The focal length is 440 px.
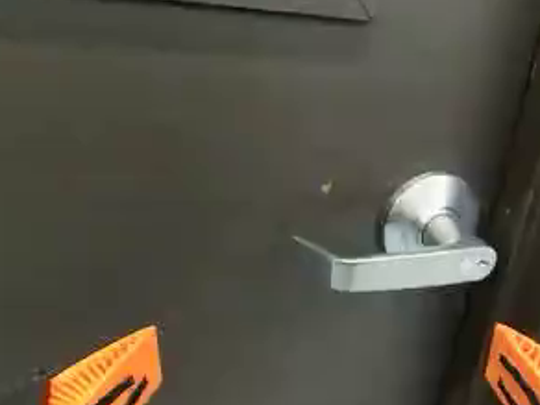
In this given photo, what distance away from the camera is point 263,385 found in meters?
0.38

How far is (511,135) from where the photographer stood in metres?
0.34

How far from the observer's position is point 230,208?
1.037 feet

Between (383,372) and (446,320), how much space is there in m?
0.08

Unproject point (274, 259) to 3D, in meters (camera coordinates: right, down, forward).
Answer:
(0.004, 0.045, 0.337)

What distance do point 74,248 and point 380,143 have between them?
8.77 inches

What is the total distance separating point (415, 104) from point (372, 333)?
20.0 centimetres

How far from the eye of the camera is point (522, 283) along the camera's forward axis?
1.126 feet

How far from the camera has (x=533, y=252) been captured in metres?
0.33

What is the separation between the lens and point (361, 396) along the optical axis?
1.334ft

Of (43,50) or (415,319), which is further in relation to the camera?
(415,319)

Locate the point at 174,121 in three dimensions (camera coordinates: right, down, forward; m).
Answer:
(-0.059, -0.050, 0.290)

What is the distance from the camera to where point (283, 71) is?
0.29 meters

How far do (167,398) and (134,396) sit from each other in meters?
0.21

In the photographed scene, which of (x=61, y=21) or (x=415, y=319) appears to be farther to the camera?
(x=415, y=319)

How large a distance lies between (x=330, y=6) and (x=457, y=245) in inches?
6.91

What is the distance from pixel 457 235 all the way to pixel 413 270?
0.06m

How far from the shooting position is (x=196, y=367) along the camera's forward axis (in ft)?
1.16

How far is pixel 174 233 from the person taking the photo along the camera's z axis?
31.4 centimetres

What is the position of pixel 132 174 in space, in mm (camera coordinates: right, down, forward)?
(-87, -17, 295)
